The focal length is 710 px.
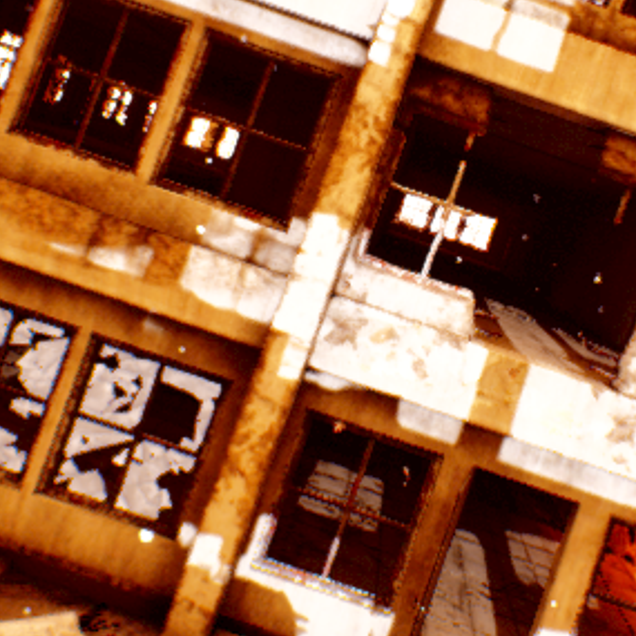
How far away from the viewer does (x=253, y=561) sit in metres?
7.27

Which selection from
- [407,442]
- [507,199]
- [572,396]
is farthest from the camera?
[507,199]

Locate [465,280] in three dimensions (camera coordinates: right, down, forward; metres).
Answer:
(3.27, -0.87, 15.41)

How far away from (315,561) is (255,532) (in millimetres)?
1743

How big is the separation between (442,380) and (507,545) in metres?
5.04

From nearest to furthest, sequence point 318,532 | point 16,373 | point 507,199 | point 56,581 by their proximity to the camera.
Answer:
point 56,581 → point 318,532 → point 16,373 → point 507,199

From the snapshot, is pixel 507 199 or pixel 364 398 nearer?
pixel 364 398

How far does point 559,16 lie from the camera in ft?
20.0

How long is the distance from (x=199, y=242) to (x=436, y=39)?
2.89 m

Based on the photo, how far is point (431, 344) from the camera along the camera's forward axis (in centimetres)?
658

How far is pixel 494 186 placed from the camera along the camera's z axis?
2150 centimetres

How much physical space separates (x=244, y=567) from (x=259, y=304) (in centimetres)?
243

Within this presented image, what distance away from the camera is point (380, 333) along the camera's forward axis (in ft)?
21.7

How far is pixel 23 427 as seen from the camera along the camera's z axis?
379 inches

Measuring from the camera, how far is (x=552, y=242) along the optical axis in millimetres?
19261

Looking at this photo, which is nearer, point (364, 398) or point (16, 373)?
point (364, 398)

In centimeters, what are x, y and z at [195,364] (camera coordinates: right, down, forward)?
(-108, 37, 701)

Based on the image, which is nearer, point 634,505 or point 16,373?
point 634,505

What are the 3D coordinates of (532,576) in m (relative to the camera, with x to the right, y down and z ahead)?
(2.91, 3.35, 9.91)

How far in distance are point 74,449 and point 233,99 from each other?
690 inches

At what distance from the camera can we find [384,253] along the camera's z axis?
15.0 m

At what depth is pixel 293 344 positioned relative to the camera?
258 inches

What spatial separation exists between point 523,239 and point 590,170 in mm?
13005
